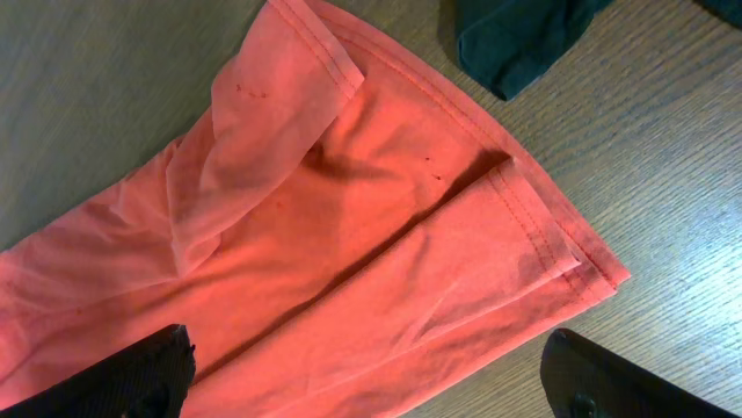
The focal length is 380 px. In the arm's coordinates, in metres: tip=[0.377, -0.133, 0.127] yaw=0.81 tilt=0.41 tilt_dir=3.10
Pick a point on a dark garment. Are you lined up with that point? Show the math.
Dark garment: pixel (516, 34)
Going straight down, the gripper lands at: (430, 242)
Offset right in the image ≈ 0.041 m
Offset up in the image ≈ 0.111 m
Image right, in the arm's axes = (cos(yaw), sin(yaw)) = (cos(0.81), sin(0.81)) = (0.689, 0.724)
Image up, in the arm's axes = (-sin(yaw), cos(yaw)) = (-0.724, 0.689)
Move = offset right × image right + offset up × image up = 0.041 × (0.689, 0.724) + 0.111 × (-0.724, 0.689) = (-0.052, 0.106) m
Target = tip + move = (0.377, -0.133) + (-0.052, 0.106) = (0.325, -0.027) m
Length of the move = √((-0.052)² + 0.106²) = 0.118 m
Lined up (within 0.02 m)? 0.118 ≥ 0.02, so no
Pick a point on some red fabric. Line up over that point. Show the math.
Red fabric: pixel (362, 245)
Going straight down, the gripper lands at: (430, 242)
Offset right in the image ≈ -0.043 m
Offset up in the image ≈ -0.006 m
Image right, in the arm's axes = (cos(yaw), sin(yaw)) = (cos(0.81), sin(0.81)) = (0.689, 0.724)
Image up, in the arm's axes = (-sin(yaw), cos(yaw)) = (-0.724, 0.689)
Move = offset right × image right + offset up × image up = -0.043 × (0.689, 0.724) + (-0.006) × (-0.724, 0.689) = (-0.025, -0.035) m
Target = tip + move = (0.377, -0.133) + (-0.025, -0.035) = (0.352, -0.168) m
Length of the move = √((-0.025)² + (-0.035)²) = 0.043 m
Lined up already (within 0.02 m)? 0.043 ≥ 0.02, so no
